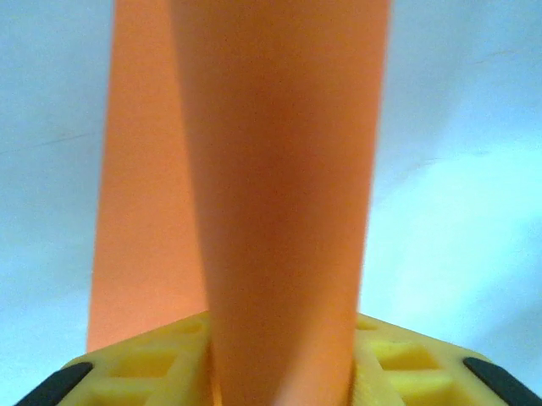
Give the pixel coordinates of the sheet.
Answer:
(280, 169)

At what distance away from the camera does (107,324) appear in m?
0.112

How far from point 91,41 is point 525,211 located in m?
0.214

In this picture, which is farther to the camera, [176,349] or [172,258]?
[172,258]

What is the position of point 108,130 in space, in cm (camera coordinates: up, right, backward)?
(2.1, -4.8, -9.8)

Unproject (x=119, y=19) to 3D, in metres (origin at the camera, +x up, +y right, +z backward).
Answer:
(0.051, -0.042, -0.091)

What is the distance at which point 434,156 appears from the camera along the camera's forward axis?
146 mm

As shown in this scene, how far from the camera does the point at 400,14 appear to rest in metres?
0.122

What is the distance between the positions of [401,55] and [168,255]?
11.4cm

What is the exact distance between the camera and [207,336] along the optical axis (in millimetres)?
76

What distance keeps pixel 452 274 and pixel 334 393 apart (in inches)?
5.34

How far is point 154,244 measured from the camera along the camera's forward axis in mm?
111

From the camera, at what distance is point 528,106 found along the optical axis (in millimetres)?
160

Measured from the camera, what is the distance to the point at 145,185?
10.5cm

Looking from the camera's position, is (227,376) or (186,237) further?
(186,237)

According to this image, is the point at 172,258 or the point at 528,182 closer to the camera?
the point at 172,258

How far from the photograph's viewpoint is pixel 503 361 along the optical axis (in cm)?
21.1

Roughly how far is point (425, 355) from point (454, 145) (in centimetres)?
11.1
